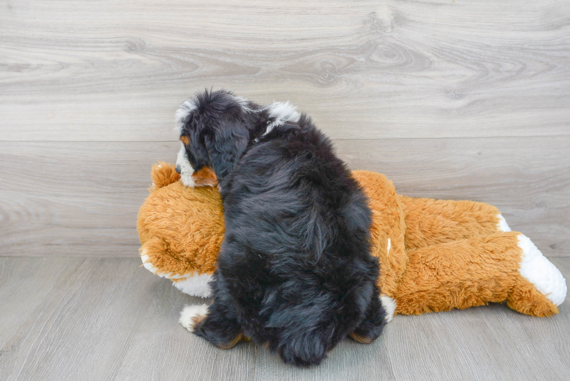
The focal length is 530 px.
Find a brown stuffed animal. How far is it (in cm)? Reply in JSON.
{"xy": [402, 247], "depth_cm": 75.7}
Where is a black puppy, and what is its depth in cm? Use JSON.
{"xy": [281, 230], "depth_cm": 62.8}
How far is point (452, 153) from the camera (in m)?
0.872
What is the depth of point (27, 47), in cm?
82.9
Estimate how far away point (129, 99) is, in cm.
84.5
